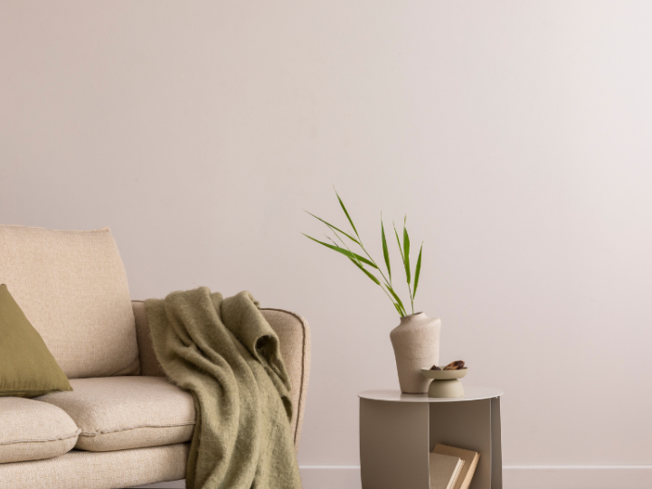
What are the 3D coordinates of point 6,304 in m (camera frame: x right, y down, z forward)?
(-0.85, 0.16, 2.17)

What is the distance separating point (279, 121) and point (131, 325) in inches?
37.0

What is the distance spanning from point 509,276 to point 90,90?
1693 mm

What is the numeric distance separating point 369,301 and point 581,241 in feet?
2.69

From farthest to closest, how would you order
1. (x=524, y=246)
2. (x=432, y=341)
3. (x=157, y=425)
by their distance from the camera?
(x=524, y=246) > (x=432, y=341) > (x=157, y=425)

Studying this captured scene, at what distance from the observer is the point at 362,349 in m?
2.94

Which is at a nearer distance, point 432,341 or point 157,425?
point 157,425

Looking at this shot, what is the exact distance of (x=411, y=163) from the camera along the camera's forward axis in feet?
9.73

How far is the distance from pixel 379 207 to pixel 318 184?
0.24 m

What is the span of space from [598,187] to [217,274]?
1451 mm

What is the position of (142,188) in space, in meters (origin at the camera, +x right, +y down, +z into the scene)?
(-0.68, -0.21, 2.99)

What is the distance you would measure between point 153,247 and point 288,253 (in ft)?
1.64

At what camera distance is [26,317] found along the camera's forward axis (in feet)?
7.75

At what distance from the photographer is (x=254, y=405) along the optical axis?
2.10 m

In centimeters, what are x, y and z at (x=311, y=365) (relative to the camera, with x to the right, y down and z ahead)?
(-5, 45, 296)

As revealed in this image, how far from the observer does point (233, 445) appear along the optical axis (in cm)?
204

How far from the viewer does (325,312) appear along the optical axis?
2.95 m

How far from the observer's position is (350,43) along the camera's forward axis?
2986 millimetres

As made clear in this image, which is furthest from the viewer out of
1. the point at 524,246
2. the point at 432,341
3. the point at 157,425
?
the point at 524,246

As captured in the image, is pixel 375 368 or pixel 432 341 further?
pixel 375 368

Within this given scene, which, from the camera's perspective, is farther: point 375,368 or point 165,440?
point 375,368

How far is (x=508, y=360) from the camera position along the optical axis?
115 inches

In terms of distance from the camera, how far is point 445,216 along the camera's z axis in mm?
2951
